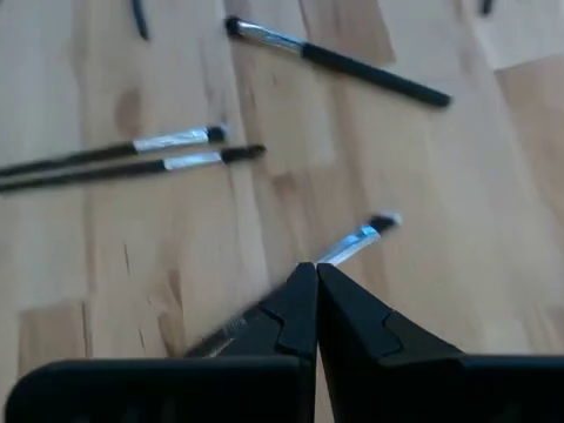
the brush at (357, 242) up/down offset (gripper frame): Down by 2 cm
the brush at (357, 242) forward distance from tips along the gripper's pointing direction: 7 cm
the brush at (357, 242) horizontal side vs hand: Right
